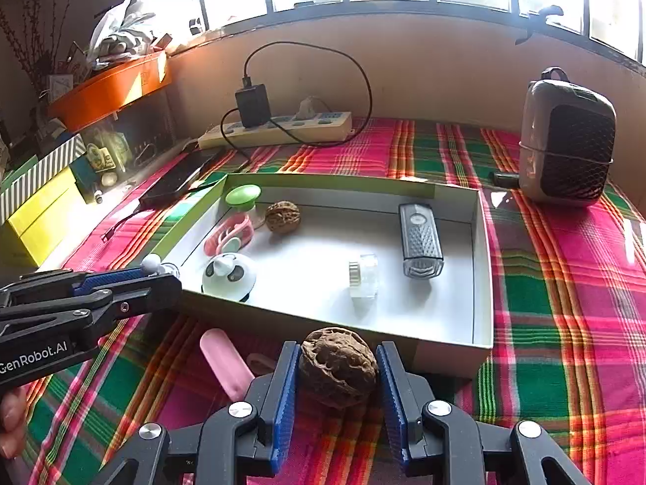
Tell me the width of the walnut @ (338, 365) in the real world. Tell me briefly.
Looks like 3 cm.
Measure the straight-line distance from the walnut @ (338, 365) to the shallow green-rimmed box @ (437, 321). Tell me briefly.
About 10 cm, straight-line.
What's the camera depth reading for the walnut @ (338, 365)? Tell me briefly.
Approximately 10 cm.
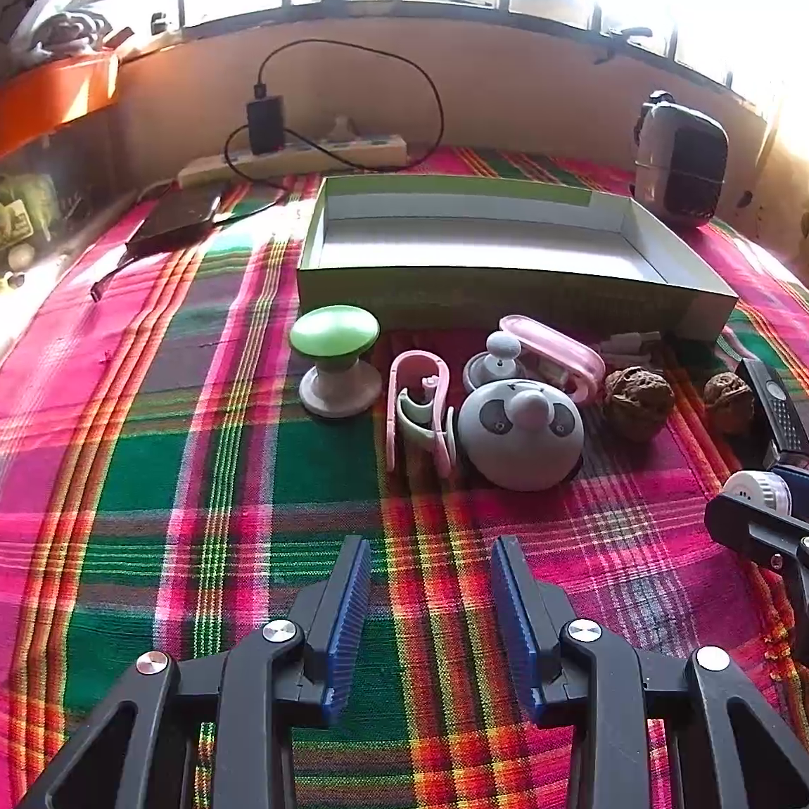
Measure the straight-line distance from the pink clip @ (568, 364) to the power strip @ (380, 152). Tell me briefly.
About 37 cm, straight-line.
What's the camera depth reading for the pink clip @ (568, 364)? Tell me briefly.
Approximately 16 cm.
